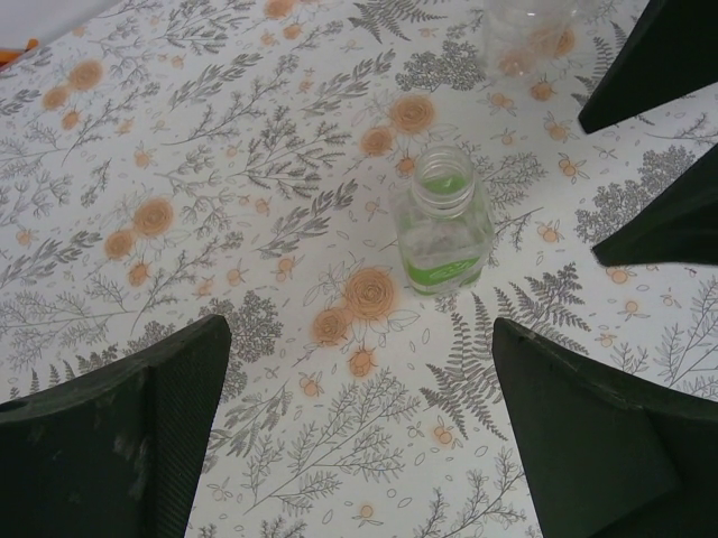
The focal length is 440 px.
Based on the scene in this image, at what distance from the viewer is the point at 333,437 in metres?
0.34

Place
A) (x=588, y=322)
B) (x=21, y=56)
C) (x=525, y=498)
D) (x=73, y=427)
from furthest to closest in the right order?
(x=21, y=56) > (x=588, y=322) > (x=525, y=498) > (x=73, y=427)

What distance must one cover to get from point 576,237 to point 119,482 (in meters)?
0.35

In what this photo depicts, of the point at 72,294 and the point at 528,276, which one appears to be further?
the point at 72,294

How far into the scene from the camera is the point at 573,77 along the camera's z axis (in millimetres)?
390

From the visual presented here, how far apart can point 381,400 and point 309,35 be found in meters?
0.36

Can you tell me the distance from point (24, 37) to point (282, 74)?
13.36 inches

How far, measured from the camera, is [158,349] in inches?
4.39

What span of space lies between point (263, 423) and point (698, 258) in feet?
0.99

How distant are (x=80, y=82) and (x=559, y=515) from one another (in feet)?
1.89

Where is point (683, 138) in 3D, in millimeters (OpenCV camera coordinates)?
(273, -109, 360)

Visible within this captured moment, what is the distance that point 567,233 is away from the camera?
35.3 centimetres

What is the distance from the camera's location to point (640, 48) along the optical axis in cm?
20.4

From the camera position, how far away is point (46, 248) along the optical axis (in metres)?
0.42

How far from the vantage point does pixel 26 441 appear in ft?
0.20

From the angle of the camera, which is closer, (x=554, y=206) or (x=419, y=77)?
(x=554, y=206)

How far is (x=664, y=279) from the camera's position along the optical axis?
333 mm

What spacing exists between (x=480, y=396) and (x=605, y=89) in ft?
0.72

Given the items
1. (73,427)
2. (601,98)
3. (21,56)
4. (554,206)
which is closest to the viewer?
(73,427)

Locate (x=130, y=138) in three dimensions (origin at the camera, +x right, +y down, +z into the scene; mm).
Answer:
(-229, -134, 445)

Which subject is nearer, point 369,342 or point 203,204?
point 369,342

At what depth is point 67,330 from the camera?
0.40m

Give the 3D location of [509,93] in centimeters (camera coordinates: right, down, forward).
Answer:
(14.0, -16.0, 39.5)
